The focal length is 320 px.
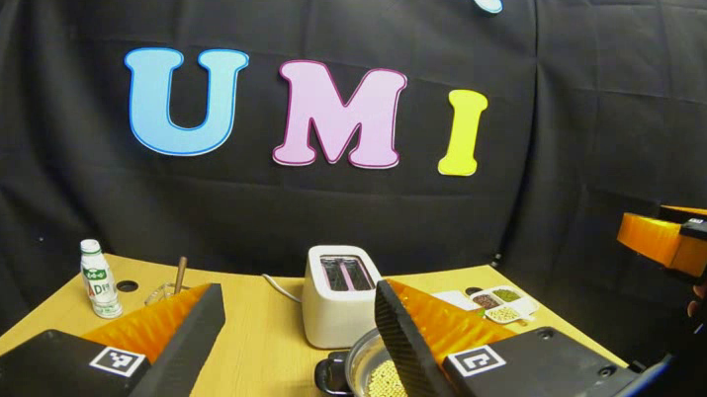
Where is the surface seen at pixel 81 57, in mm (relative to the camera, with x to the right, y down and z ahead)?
(-727, -398, 545)

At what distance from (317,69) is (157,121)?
0.46 metres

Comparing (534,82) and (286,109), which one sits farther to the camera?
(534,82)

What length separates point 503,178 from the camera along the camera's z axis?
1.12 m

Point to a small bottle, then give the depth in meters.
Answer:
(95, 277), 0.431 meters

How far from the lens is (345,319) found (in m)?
0.53

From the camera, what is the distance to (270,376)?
47.3 cm

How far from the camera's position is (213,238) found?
2.889 feet

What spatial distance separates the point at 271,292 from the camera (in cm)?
75.1

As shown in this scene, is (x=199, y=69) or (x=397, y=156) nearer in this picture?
(x=199, y=69)

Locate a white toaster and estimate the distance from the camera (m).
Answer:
[339,279], 0.585 m

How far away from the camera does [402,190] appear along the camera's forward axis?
999 millimetres

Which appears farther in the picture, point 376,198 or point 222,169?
point 376,198

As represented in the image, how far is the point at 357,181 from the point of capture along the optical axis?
3.092ft

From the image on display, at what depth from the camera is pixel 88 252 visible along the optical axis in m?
0.42

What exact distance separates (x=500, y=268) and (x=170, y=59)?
4.784 ft

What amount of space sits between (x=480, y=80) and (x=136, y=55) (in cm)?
105.2

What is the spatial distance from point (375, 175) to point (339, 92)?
0.29 meters

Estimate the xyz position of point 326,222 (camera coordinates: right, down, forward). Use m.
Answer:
(-0.079, 0.084, 0.966)

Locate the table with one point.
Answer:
[260,393]
